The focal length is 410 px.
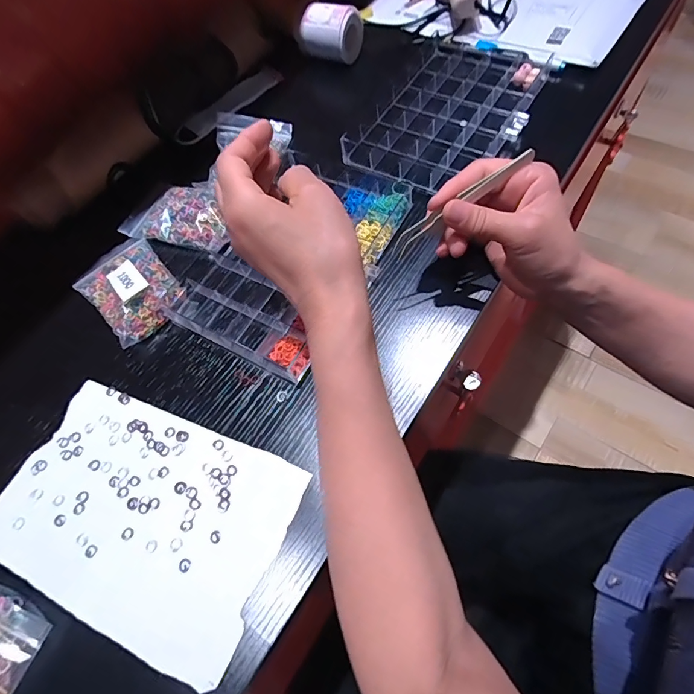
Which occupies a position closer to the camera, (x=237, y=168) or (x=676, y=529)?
(x=237, y=168)

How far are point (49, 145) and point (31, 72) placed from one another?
0.064 m

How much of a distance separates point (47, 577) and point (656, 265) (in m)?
1.395

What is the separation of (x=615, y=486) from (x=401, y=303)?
1.074ft

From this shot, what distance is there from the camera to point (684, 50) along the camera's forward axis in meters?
1.310

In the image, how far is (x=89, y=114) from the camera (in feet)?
1.468

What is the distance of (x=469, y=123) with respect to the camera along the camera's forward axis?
42.8 cm

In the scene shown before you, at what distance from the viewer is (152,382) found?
0.349 metres

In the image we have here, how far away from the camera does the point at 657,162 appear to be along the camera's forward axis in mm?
1233

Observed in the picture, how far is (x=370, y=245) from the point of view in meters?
0.377

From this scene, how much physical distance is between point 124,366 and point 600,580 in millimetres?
458

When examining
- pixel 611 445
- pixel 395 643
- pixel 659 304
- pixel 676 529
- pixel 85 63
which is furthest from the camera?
pixel 611 445

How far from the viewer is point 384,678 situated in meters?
0.204

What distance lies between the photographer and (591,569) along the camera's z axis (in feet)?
1.213

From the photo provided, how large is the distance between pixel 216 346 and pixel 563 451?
923 mm

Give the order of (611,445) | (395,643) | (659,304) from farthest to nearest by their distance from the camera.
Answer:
(611,445) → (659,304) → (395,643)

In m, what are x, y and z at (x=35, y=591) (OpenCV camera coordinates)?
(-0.213, 0.168, 0.284)

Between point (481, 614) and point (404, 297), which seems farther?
point (481, 614)

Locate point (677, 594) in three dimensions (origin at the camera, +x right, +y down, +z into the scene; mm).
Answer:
(217, 163, 260)

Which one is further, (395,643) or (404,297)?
(404,297)

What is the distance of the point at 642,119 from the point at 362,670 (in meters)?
1.657

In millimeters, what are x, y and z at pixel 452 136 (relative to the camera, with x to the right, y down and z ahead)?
(108, -214, 420)

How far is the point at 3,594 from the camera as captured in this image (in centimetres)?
28.2
